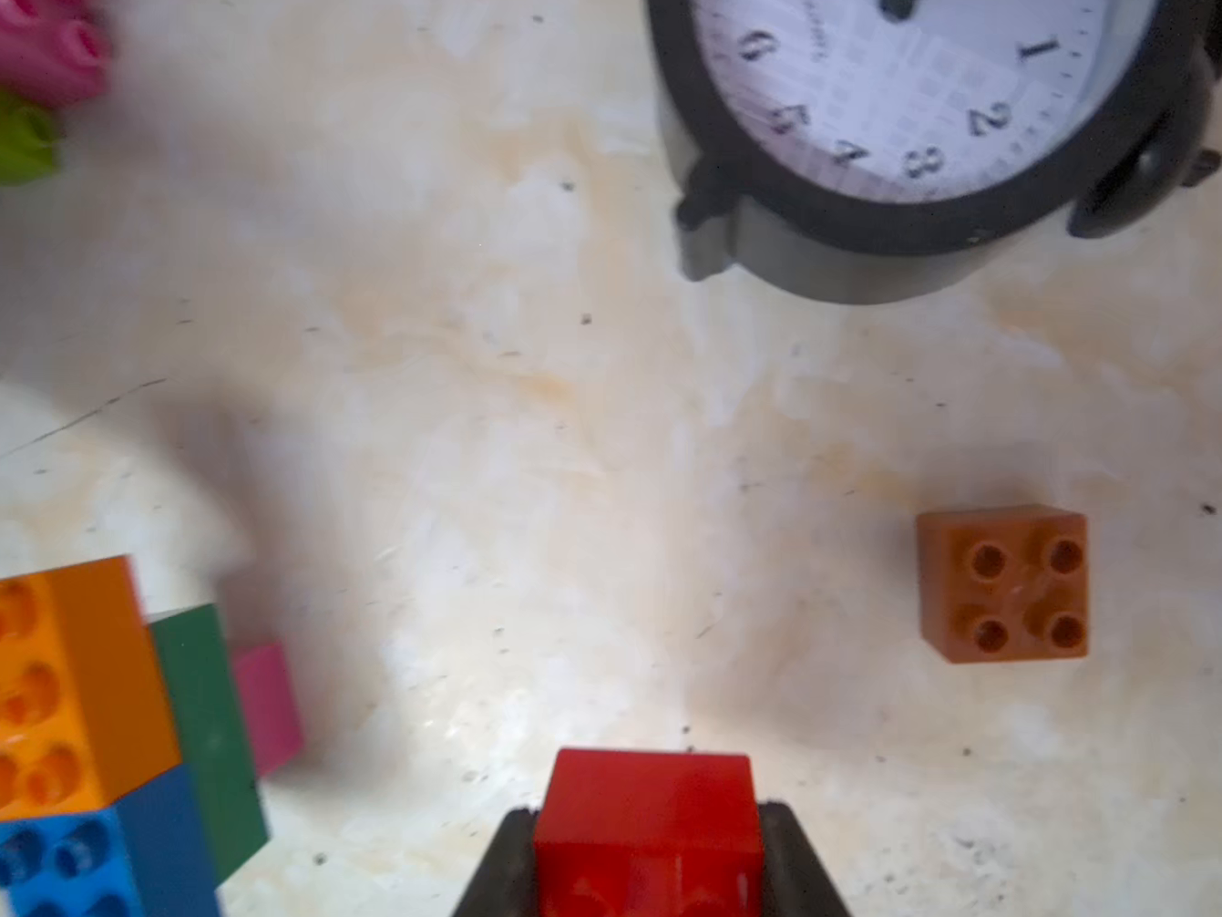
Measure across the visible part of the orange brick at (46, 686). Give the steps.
True span: about 4.8 cm
Opposite edges: (19, 577), (77, 812)
Span in the image = sqrt((77 - 19)^2 + (812 - 577)^2) = 242 px
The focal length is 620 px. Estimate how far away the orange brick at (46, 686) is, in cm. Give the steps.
Depth = focal length * true span / span in the image = 620 * 4.8 / 242 = 12.3 cm
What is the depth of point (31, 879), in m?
0.134
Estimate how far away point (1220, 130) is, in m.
0.147
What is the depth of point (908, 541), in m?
0.163
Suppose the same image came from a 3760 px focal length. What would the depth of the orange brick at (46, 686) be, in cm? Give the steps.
Depth = focal length * true span / span in the image = 3760 * 4.8 / 242 = 74.6 cm
